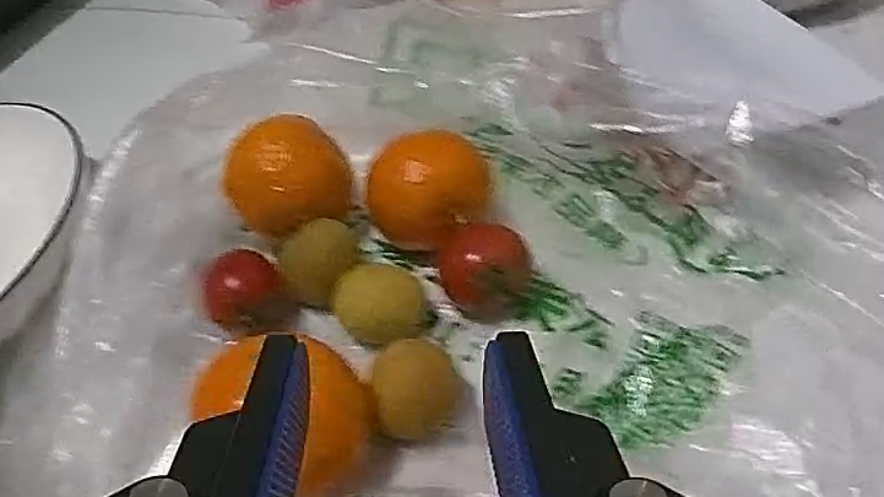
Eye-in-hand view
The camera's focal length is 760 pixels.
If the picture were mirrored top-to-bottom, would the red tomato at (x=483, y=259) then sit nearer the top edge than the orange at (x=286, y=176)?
yes
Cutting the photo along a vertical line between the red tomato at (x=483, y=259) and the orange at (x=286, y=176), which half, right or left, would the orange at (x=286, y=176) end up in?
left
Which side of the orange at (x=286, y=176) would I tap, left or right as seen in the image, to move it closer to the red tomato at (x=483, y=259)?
left
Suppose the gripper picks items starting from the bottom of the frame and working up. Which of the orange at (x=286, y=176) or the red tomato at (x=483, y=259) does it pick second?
the orange
